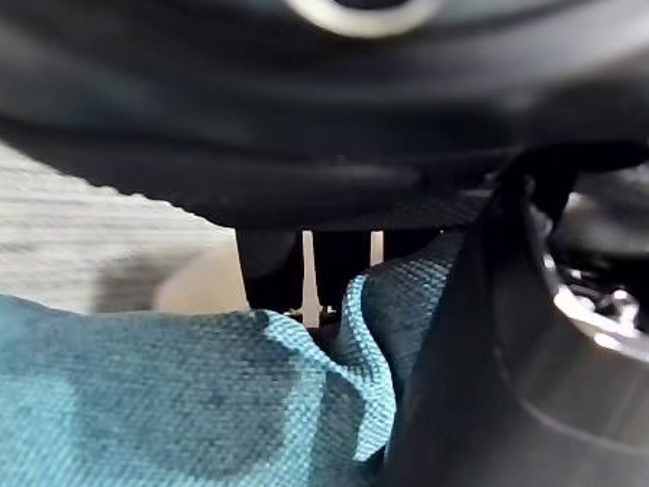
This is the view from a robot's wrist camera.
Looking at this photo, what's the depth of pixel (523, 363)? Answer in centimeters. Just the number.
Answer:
6.8
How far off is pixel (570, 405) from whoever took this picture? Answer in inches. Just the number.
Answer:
2.6
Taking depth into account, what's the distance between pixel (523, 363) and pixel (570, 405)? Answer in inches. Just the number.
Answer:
0.4
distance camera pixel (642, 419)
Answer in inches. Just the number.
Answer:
2.3
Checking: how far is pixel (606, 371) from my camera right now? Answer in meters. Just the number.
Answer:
0.060
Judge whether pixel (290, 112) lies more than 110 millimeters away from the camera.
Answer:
Nope.
